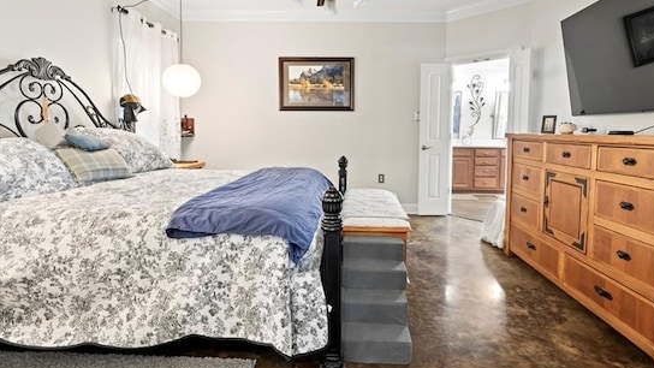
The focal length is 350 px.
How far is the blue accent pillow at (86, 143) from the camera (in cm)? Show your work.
Endpoints: (64, 138), (109, 147)
Real size ≈ 31.6 cm
Size in the image = √((109 - 64)² + (147 - 138)²) = 46 px
Distance from the camera = focal length × real size / size in the image = 350 × 31.6 / 46 = 240.4 cm
